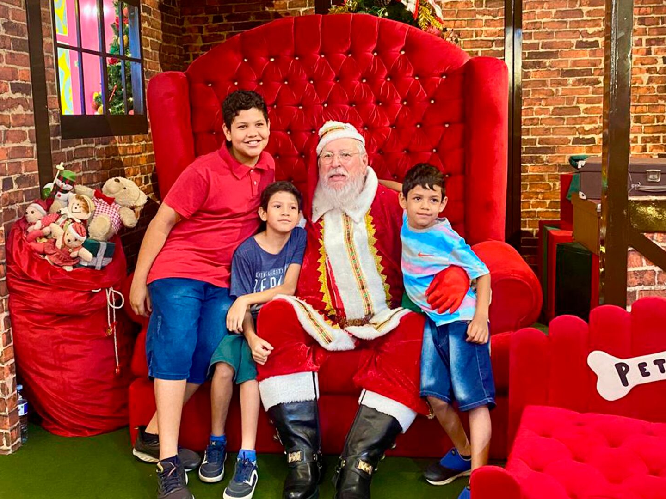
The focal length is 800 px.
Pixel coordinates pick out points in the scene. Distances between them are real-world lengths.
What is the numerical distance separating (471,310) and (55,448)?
73.1 inches

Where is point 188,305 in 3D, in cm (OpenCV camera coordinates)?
(-56, 22, 308)

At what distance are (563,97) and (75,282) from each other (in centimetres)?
397

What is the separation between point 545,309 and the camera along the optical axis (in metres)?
5.25

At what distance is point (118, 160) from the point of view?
15.3ft

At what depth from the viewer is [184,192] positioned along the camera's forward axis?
10.6 feet

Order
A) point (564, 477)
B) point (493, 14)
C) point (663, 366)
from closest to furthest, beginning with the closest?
point (564, 477), point (663, 366), point (493, 14)

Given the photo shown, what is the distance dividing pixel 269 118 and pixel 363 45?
25.9 inches

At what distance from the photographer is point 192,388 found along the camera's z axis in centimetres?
311

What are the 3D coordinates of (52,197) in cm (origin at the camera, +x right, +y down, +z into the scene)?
(-128, -24, 363)

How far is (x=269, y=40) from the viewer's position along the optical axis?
4.00 meters

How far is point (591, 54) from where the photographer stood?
19.1ft

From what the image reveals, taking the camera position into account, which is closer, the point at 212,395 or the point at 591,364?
the point at 591,364

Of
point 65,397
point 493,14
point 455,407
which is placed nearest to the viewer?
point 455,407

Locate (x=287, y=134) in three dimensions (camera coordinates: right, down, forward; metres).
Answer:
(-0.23, -0.57, 3.99)

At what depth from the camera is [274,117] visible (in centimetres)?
399

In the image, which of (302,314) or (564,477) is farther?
(302,314)

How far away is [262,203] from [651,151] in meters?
3.74

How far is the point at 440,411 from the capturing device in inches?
113

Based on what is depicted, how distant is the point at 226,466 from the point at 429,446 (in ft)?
2.65

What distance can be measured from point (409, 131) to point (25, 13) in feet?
5.99

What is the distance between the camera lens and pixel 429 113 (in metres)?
3.88

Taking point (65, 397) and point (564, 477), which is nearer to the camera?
point (564, 477)
